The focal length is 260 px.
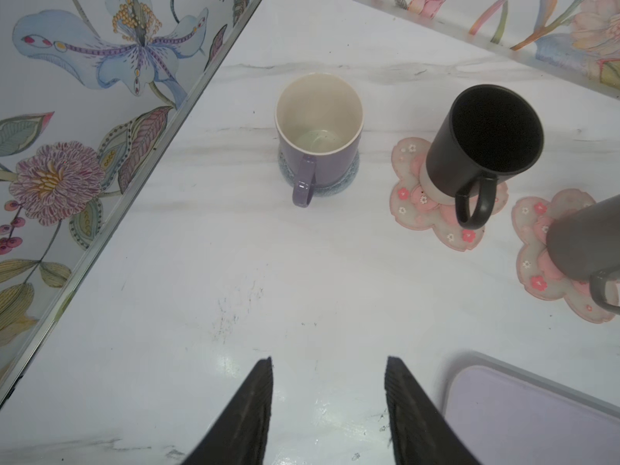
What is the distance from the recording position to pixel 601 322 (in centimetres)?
27.1

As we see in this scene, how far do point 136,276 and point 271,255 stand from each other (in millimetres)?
148

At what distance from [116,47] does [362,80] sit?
0.296 metres

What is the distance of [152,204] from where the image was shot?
1.068ft

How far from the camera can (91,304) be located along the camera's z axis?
0.985 ft

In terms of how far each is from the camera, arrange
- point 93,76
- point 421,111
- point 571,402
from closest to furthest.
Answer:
point 571,402, point 93,76, point 421,111

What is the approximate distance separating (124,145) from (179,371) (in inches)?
10.77

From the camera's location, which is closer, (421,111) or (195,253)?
(195,253)

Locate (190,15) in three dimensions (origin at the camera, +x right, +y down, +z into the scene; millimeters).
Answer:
(-164, -283, 371)

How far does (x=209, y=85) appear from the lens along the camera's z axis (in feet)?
1.204

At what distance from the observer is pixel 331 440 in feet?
0.851

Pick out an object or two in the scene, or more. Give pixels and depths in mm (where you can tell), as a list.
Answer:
- knitted coaster (336, 187): 320 mm
- lavender mug (319, 133)

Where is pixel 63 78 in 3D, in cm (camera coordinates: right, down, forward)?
(-24.1, -14.3, 27.4)

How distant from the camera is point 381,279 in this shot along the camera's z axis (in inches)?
11.57

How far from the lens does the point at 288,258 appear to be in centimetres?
30.4

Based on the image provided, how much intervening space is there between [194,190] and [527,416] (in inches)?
16.96

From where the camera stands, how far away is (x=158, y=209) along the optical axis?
324 mm

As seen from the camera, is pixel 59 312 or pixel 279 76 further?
pixel 279 76
